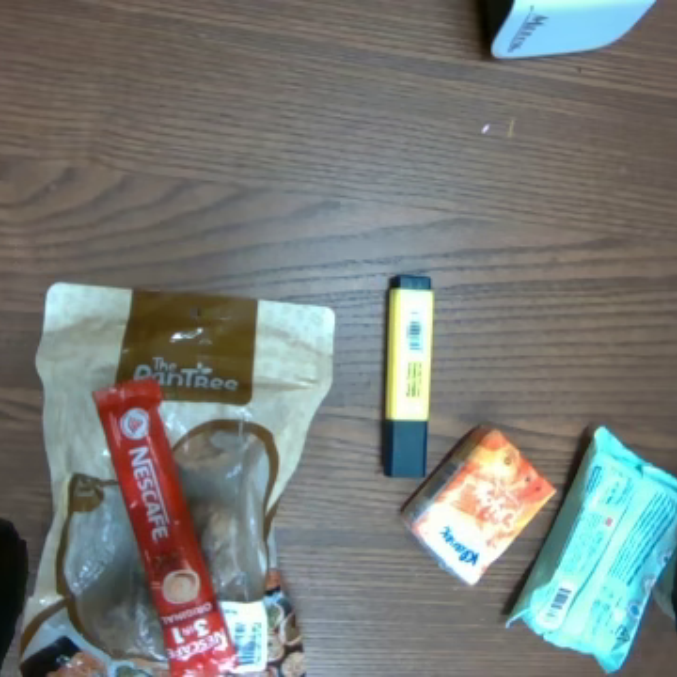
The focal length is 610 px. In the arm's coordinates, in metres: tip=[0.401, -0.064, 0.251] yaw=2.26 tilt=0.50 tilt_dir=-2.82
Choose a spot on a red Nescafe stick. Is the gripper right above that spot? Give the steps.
Red Nescafe stick: at (128, 395)
Going straight down, the gripper lands at: (254, 406)
Gap right in the image ≈ -0.063 m
Gap up in the image ≈ 0.007 m
Image right, in the arm's axes = (cos(yaw), sin(yaw)) = (cos(2.26), sin(2.26)) = (-0.636, 0.772)
Image up, in the arm's axes = (-sin(yaw), cos(yaw)) = (-0.772, -0.636)
Move = gap right × image right + gap up × image up = -0.063 × (-0.636, 0.772) + 0.007 × (-0.772, -0.636) = (0.035, -0.053) m
Goal = tip + move = (0.401, -0.064) + (0.035, -0.053) = (0.436, -0.117) m
Distance to move = √(0.035² + (-0.053)²) = 0.064 m
Lined up (within 0.02 m)? 0.064 ≥ 0.02, so no
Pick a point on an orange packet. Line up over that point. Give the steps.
Orange packet: at (484, 491)
Going straight down, the gripper lands at: (254, 406)
Gap right in the image ≈ 0.128 m
Gap up in the image ≈ -0.049 m
Image right, in the arm's axes = (cos(yaw), sin(yaw)) = (cos(2.26), sin(2.26)) = (-0.636, 0.772)
Image up, in the arm's axes = (-sin(yaw), cos(yaw)) = (-0.772, -0.636)
Move = gap right × image right + gap up × image up = 0.128 × (-0.636, 0.772) + (-0.049) × (-0.772, -0.636) = (-0.044, 0.130) m
Goal = tip + move = (0.401, -0.064) + (-0.044, 0.130) = (0.357, 0.066) m
Distance to move = √((-0.044)² + 0.130²) = 0.137 m
Already lined up (within 0.02 m)? 0.137 ≥ 0.02, so no
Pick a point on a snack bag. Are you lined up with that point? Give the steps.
Snack bag: at (627, 510)
Going straight down, the gripper lands at: (254, 406)
Gap right in the image ≈ 0.219 m
Gap up in the image ≈ -0.063 m
Image right, in the arm's axes = (cos(yaw), sin(yaw)) = (cos(2.26), sin(2.26)) = (-0.636, 0.772)
Image up, in the arm's axes = (-sin(yaw), cos(yaw)) = (-0.772, -0.636)
Move = gap right × image right + gap up × image up = 0.219 × (-0.636, 0.772) + (-0.063) × (-0.772, -0.636) = (-0.091, 0.209) m
Goal = tip + move = (0.401, -0.064) + (-0.091, 0.209) = (0.310, 0.145) m
Distance to move = √((-0.091)² + 0.209²) = 0.228 m
Lined up (within 0.02 m)? 0.228 ≥ 0.02, so no
